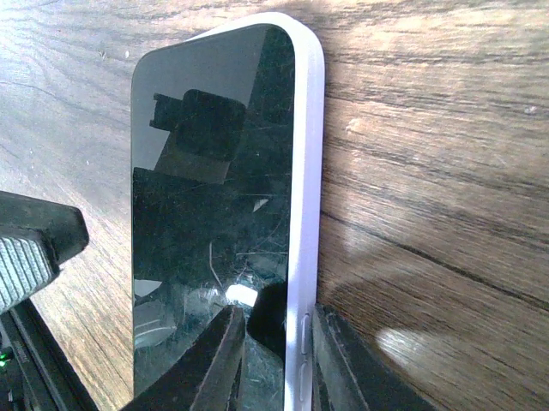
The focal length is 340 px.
Relative to the jaws, the side-to-side position of the phone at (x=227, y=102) is 1.5 centimeters left.
Ignoring sideways offset, the phone is ahead of the fingertips along the tool axis by 2.9 centimeters.
The gripper-frame vertical offset from the gripper line to the phone comes out to 5.8 centimeters up.
